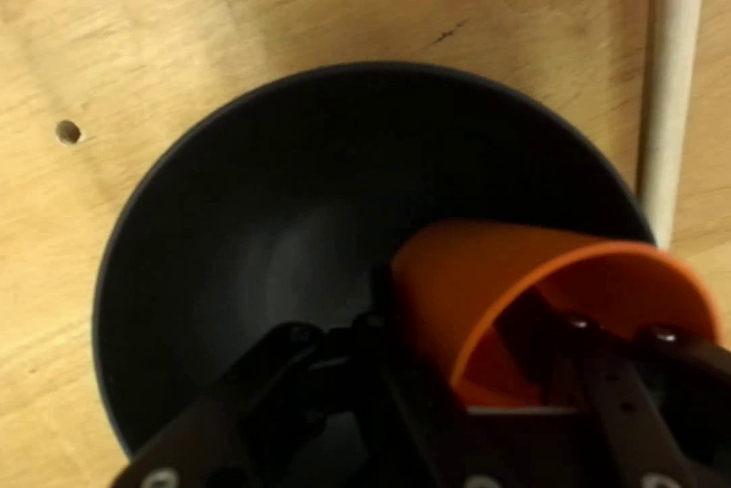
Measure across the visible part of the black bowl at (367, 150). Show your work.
Actual size ≈ 13.2 cm
Opposite edges: (94, 311), (564, 120)
Size in pixels = √((564 - 94)² + (311 - 120)²) = 507 px
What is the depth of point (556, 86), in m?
0.190
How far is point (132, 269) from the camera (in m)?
0.143
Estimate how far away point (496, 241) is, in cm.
14.2
